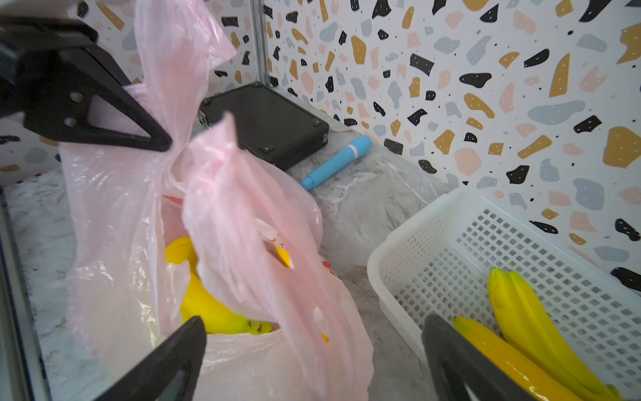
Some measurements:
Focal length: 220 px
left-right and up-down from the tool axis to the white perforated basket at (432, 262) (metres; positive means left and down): -0.203, 0.180
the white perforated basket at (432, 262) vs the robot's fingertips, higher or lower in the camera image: higher
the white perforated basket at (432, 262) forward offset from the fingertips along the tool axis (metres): 0.245
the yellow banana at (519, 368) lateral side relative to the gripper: right
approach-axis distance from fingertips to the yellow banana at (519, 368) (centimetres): 6.9
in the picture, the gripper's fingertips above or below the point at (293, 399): above
